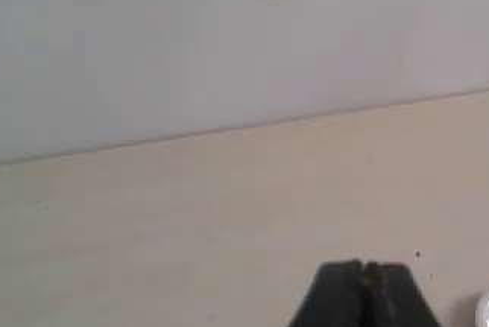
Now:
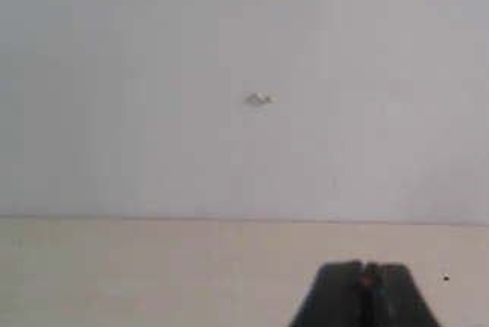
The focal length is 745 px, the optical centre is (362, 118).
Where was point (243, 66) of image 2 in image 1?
out of view
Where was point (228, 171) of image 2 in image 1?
[265, 64]
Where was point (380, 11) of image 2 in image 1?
out of view
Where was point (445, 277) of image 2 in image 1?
out of view
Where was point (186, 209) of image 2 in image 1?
[223, 109]
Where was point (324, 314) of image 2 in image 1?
on the gripper
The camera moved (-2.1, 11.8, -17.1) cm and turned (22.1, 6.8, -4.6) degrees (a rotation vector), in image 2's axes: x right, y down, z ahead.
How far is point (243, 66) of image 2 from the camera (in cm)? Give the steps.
Match in image 1: out of view, so can't triangulate
Depth by eye: about 67.8 cm
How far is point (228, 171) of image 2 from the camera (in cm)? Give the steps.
Match in image 1: (265, 64)
Lens distortion: small
With the camera's turn undone = (265, 64) rotated by (-22.1, -6.8, 4.6) degrees = (158, 349)
Shift in y = 349 - 171 = 178 px
Pixels from centre = 349 - 118 = 231 px
Depth = (focal length * move down - pixels from centre * move ahead) / shift = (745 * 11.8 - 231 * (-17.1)) / 178 = (8791 - (-3950.1)) / 178 = 12741.1 / 178 = 71.6 cm
